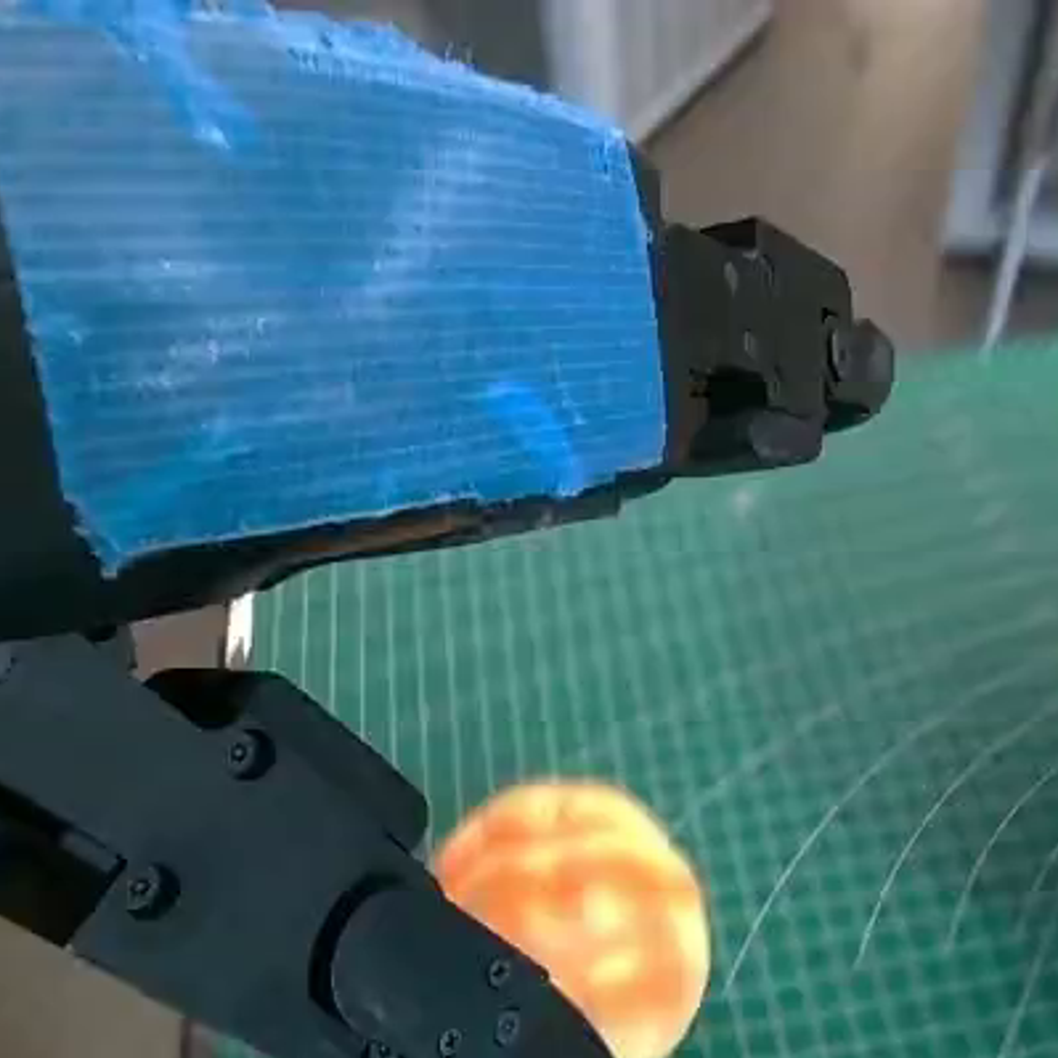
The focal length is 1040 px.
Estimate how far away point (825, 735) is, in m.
0.31
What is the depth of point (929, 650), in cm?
32.8
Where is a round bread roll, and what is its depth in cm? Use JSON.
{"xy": [566, 868], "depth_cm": 24.1}
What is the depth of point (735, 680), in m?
0.33
